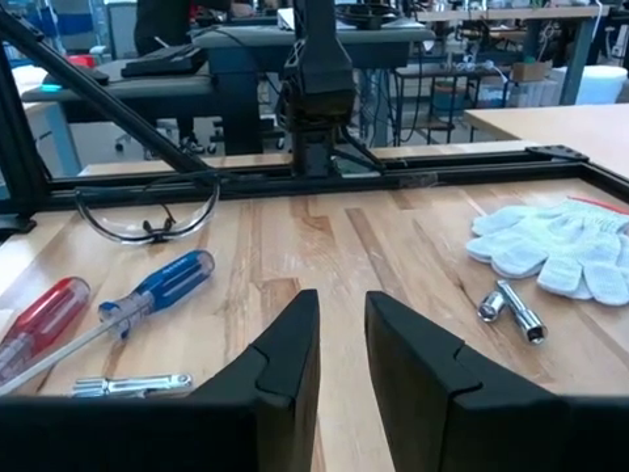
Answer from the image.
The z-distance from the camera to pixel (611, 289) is 0.347 meters.
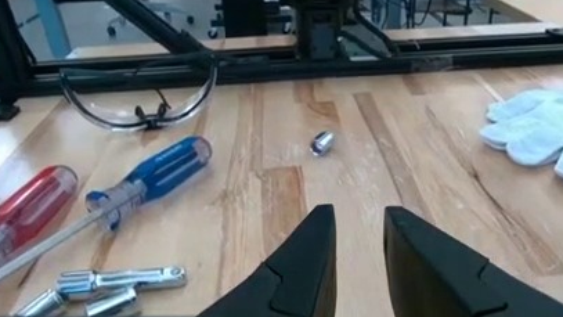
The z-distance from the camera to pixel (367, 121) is 0.442 meters.
